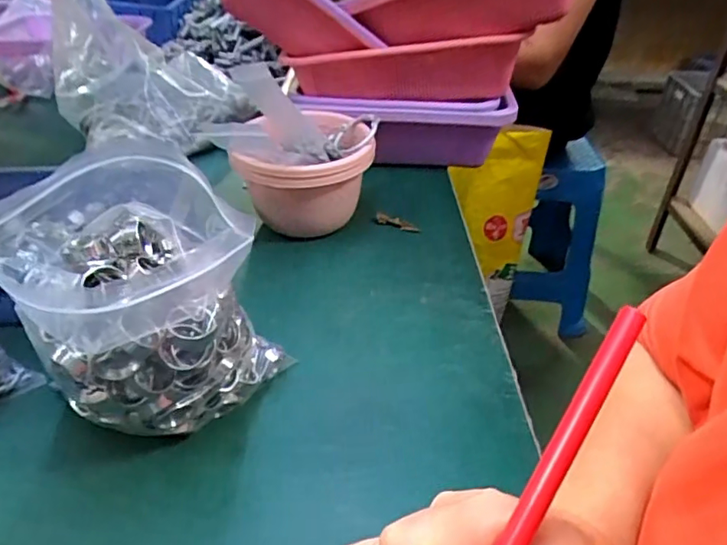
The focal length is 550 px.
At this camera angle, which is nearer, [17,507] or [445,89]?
[17,507]

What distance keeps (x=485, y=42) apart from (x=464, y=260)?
0.221 meters

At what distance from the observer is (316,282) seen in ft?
1.718

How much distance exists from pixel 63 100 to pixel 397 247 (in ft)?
1.803

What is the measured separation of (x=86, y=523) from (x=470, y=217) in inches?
31.99

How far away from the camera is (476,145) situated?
65.5 cm

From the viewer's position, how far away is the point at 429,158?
0.684 m

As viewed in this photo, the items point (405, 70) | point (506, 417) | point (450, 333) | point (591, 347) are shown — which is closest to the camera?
point (506, 417)

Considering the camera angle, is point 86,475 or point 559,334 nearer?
point 86,475

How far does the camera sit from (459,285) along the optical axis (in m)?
0.527

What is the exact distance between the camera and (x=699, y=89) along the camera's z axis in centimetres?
170.9

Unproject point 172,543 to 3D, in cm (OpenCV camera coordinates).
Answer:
(-11.5, 16.3, 32.9)

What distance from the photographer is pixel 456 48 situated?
1.807ft

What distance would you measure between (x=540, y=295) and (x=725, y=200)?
47.4 centimetres

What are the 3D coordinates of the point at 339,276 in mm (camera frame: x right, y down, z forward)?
(-23, 4, 531)

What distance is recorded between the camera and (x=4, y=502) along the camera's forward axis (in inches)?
13.83

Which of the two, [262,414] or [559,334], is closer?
[262,414]

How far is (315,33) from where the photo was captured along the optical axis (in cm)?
64.4

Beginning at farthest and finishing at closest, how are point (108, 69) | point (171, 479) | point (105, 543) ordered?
point (108, 69) → point (171, 479) → point (105, 543)

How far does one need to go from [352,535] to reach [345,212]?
331 millimetres

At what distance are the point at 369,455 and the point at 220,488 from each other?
0.102m

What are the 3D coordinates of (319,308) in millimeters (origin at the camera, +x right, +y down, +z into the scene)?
(-40, 32, 497)

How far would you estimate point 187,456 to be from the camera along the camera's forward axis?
1.253 ft
